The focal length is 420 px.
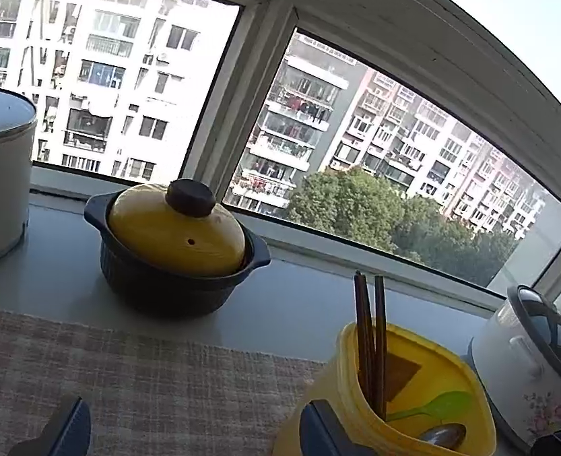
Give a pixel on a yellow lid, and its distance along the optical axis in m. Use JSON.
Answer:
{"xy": [178, 250], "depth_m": 0.367}

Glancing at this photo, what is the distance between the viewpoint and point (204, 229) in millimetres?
397

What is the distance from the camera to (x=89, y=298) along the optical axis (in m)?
0.382

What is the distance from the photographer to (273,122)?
22.39 inches

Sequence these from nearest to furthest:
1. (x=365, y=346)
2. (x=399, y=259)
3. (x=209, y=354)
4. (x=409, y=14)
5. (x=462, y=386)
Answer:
(x=365, y=346), (x=462, y=386), (x=209, y=354), (x=409, y=14), (x=399, y=259)

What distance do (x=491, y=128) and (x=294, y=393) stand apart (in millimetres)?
513

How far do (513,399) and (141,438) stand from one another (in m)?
0.490

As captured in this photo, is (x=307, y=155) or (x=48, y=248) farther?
(x=307, y=155)

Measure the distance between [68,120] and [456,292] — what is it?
0.778 m

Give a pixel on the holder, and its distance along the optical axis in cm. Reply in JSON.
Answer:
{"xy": [392, 432], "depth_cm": 21.6}

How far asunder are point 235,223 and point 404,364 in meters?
0.231

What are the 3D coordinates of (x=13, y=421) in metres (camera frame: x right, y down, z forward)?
(-0.195, 0.140, 0.235)

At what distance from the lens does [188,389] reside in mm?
344

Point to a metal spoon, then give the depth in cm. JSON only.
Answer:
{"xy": [444, 434], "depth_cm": 29.2}

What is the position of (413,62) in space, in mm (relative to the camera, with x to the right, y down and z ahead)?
(181, -219, 500)

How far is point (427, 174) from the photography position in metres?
0.682

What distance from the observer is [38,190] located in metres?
0.490

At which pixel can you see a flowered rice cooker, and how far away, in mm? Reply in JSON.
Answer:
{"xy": [542, 372], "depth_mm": 454}

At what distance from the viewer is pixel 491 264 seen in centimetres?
85.8

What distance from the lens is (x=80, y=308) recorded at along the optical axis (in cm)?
36.5

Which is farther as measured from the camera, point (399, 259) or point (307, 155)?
point (399, 259)
